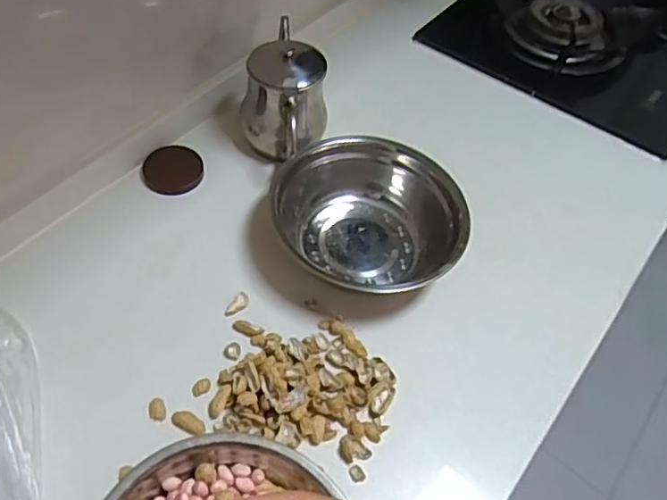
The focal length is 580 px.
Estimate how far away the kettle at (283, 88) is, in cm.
79.7
